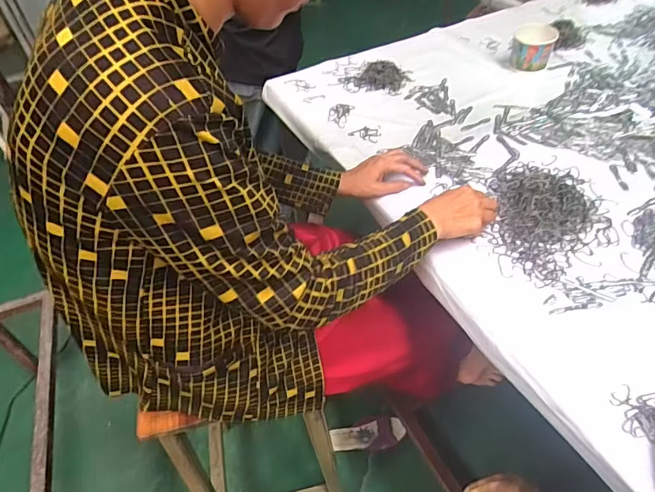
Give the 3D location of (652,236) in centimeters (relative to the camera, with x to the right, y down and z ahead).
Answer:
(45.7, -1.4, 64.4)

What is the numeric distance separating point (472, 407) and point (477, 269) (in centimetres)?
73.3

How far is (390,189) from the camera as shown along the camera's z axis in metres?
0.755

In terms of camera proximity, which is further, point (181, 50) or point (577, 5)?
point (577, 5)

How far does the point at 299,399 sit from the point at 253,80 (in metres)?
0.790

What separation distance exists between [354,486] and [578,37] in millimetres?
1238

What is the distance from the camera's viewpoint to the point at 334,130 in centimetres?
92.3

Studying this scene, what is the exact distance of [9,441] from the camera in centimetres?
133.8

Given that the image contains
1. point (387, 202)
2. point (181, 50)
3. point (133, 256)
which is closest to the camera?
point (181, 50)

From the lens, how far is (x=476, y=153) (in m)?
0.816

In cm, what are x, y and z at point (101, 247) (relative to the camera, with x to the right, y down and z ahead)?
(-21.2, 0.1, 42.8)

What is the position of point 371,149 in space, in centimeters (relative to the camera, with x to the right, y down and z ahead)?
(8.3, -18.2, 86.0)

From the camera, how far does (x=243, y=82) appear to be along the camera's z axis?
3.732 feet

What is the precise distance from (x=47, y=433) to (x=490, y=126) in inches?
44.86

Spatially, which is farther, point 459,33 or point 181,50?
point 459,33

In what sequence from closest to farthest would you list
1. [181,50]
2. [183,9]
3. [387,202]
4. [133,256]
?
[181,50] → [183,9] → [133,256] → [387,202]

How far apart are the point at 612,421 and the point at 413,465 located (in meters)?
0.930

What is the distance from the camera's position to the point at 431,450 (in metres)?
1.118

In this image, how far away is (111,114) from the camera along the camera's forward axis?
335 mm

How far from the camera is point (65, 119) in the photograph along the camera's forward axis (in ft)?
1.126

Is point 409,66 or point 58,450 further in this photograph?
point 58,450

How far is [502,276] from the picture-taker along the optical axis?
0.631 m

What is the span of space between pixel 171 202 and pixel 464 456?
47.95 inches
